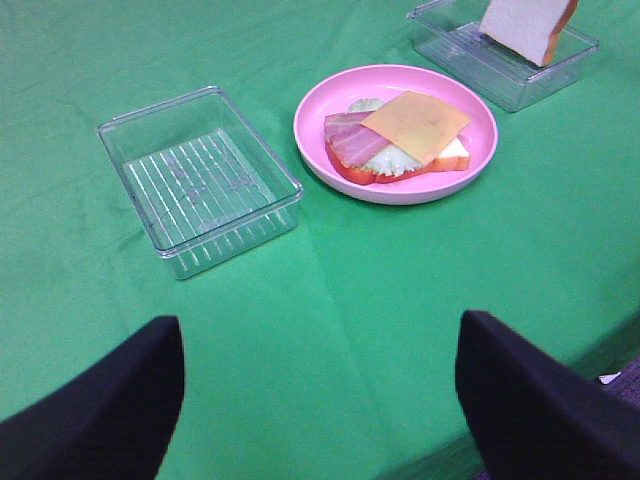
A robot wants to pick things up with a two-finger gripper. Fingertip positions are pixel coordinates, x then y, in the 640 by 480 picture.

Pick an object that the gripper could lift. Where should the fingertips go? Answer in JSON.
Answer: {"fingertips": [[112, 196], [143, 184]]}

